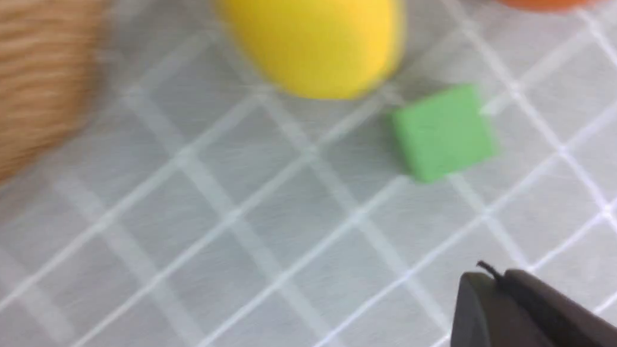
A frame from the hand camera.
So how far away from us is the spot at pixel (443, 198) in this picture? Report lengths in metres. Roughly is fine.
0.27 metres
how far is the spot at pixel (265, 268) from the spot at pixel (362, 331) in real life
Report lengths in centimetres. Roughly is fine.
6 centimetres
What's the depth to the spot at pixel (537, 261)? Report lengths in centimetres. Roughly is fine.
28 centimetres
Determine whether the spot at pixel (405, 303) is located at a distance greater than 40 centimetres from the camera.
no
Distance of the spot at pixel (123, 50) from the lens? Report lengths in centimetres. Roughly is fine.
26 centimetres
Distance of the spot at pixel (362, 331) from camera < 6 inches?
no
